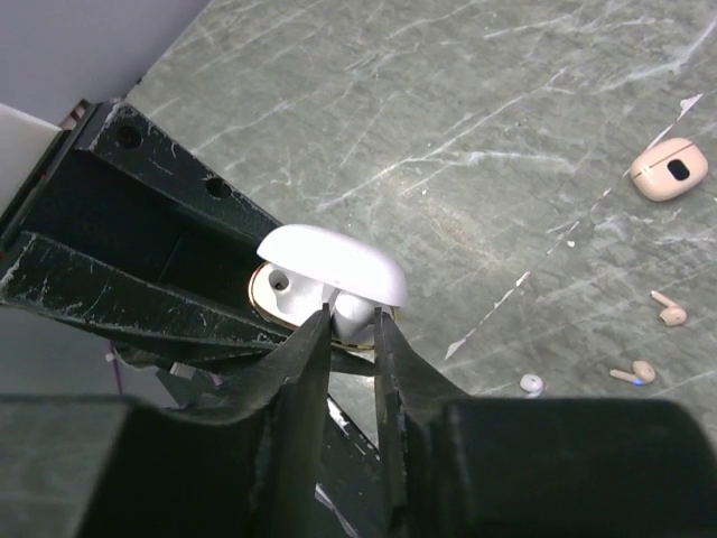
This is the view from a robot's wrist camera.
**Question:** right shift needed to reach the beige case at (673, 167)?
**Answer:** yes

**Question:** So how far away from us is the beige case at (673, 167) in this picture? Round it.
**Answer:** 36 cm

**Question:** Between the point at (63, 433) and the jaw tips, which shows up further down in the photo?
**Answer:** the point at (63, 433)

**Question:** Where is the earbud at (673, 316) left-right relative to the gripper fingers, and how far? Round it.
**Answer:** 25 cm to the right

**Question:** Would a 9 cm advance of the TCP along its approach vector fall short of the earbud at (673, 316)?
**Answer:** yes

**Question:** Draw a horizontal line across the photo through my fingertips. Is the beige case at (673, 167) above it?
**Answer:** yes

